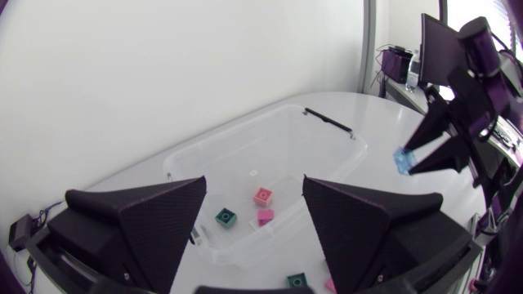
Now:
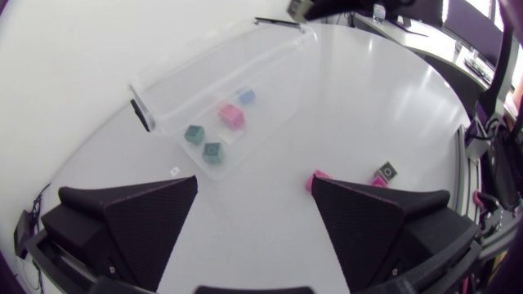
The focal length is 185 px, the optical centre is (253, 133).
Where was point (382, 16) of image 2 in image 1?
[414, 85]
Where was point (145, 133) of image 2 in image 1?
hidden
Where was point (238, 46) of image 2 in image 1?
[281, 134]
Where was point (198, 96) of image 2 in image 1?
[253, 236]
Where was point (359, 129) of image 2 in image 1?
hidden
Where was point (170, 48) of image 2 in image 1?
[206, 105]
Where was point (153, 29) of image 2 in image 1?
[191, 83]
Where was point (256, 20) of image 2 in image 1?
[305, 110]
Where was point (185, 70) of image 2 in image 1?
[226, 158]
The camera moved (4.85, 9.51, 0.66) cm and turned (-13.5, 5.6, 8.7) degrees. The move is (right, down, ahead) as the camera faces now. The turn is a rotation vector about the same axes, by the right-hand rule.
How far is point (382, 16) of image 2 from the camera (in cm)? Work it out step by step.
In image 1: (414, 85)
Lens distortion: too large to triangulate
Depth by eye ≈ 78.5 cm
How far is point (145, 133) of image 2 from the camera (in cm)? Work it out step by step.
In image 1: hidden, so can't triangulate
Depth by eye ≈ 41.1 cm
